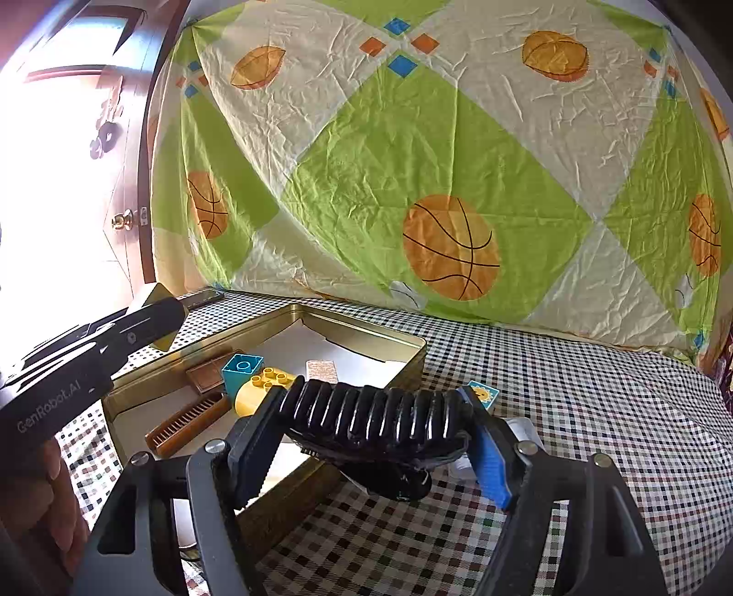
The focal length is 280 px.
- sensor-to-yellow block at (x=157, y=293) distance: 120 millimetres.
- distance from the brown comb at (x=188, y=424) to the yellow block at (x=157, y=293): 126 millimetres.
- distance from the teal brick at (x=241, y=366) to the checked tablecloth at (x=572, y=413): 346 millimetres.
